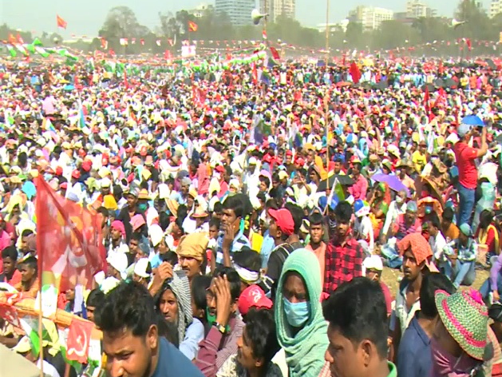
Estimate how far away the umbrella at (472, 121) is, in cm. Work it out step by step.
Endpoints: (460, 121), (484, 124)
True span ≈ 34.6 cm
Apparent span = √((484 − 460)² + (124 − 121)²) = 24 px
Focal length ≈ 560 px
Depth = focal length × true span / apparent span = 560 × 34.6 / 24 = 807.3 cm
